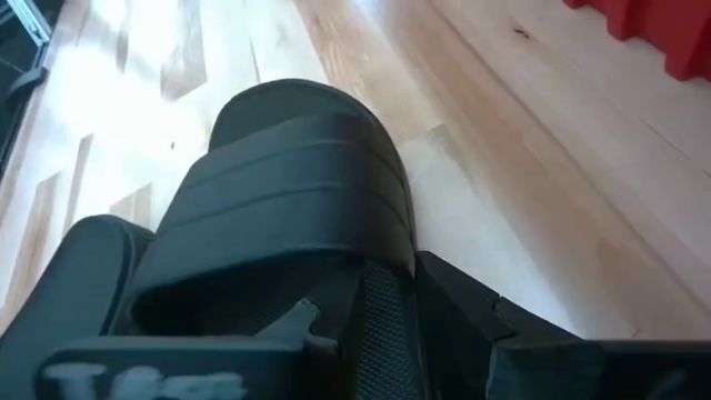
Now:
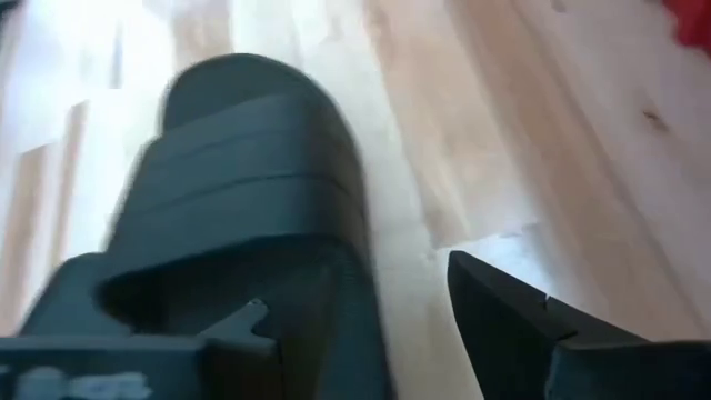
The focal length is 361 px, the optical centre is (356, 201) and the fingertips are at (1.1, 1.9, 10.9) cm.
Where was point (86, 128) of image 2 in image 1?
[88, 157]
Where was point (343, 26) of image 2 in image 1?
[288, 32]
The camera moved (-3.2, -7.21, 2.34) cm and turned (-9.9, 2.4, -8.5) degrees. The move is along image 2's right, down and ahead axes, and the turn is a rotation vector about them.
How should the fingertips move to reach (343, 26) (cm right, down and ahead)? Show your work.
Same point in image 1: (288, 32)
Lens distortion: small
Corrected for the turn = (288, 32) rotated by (9.9, -2.4, 8.5) degrees = (298, -64)
Disparity in y = -64 - 26 = -90 px
Pixels from centre = -64 - 201 = -265 px
Depth = (focal length * move down - pixels from centre * move ahead) / disparity = (361 * (-7.21) - (-265) * 2.34) / (-90) = (-2602.81 - (-620.1)) / (-90) = -1982.71 / (-90) = 22.0 cm
Right of the camera = (x - centre x) * depth / focal length = (343 - 356) * 22.0 / 361 = -0.8 cm
Down from the camera = (y - centre y) * depth / focal length = (26 - 201) * 22.0 / 361 = -10.7 cm
From the fingertips = (right, down, depth) - fingertips = (-0.8, -10.7, 22.0) - (1.1, 1.9, 10.9) = (-1.9, -12.6, 11.1) cm
Between the fingers? no
